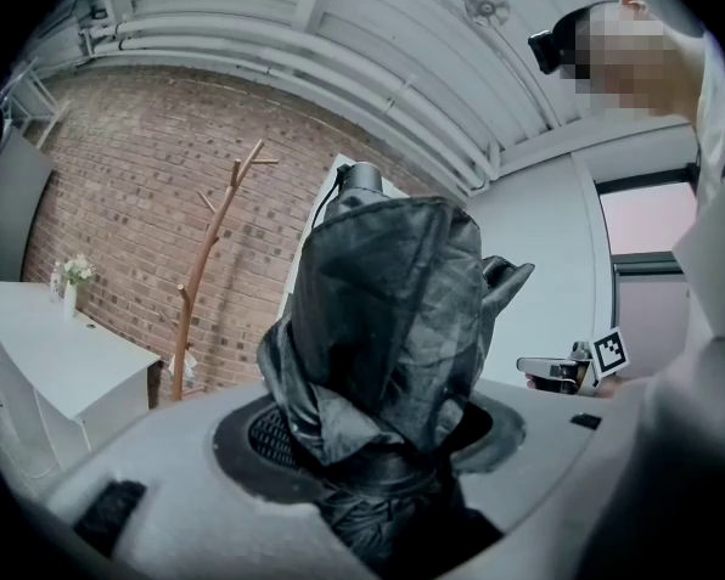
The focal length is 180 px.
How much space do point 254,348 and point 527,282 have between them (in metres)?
1.715

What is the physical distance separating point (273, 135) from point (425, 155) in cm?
108.9

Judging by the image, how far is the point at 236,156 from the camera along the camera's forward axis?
0.781 meters

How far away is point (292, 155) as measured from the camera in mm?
919

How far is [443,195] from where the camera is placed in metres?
1.482

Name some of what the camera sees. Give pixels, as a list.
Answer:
- umbrella (387,325)

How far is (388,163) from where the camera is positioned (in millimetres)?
1215

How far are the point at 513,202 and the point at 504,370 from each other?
133.3 cm

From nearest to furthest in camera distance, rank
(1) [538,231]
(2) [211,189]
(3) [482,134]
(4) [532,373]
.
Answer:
(4) [532,373], (2) [211,189], (1) [538,231], (3) [482,134]

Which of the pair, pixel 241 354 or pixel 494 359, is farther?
pixel 494 359

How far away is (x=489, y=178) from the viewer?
1.163 meters

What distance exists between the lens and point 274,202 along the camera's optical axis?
895mm

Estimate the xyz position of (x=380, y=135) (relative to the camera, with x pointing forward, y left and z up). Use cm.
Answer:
(117.2, -12.7, 120.7)

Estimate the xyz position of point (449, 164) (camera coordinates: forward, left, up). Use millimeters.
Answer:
(1228, -702, 1022)

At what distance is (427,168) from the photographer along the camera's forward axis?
1395 millimetres

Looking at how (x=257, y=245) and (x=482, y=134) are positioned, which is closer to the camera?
(x=257, y=245)

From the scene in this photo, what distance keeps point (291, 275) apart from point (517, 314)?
4.443 ft

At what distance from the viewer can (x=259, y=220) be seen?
868 millimetres
